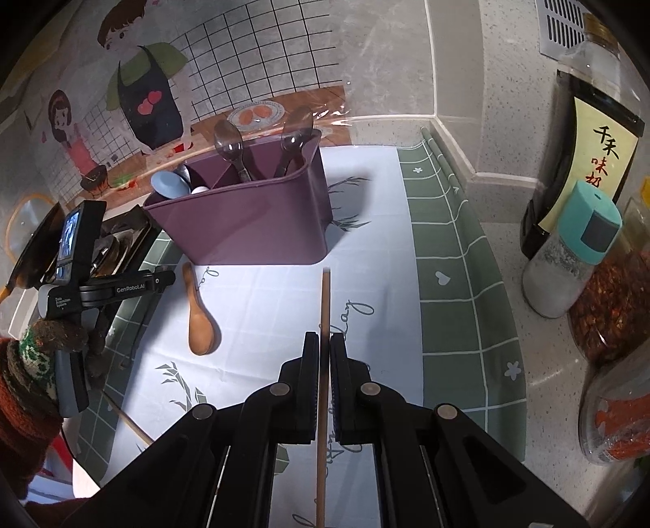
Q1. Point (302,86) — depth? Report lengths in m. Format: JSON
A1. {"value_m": 0.324}

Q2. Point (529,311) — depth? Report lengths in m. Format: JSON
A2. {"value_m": 0.171}

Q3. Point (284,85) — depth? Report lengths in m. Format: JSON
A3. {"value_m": 0.323}

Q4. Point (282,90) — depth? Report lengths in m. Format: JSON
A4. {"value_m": 0.331}

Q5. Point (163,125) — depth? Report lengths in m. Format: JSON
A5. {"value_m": 0.383}

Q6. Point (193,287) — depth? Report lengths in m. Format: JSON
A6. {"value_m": 0.264}

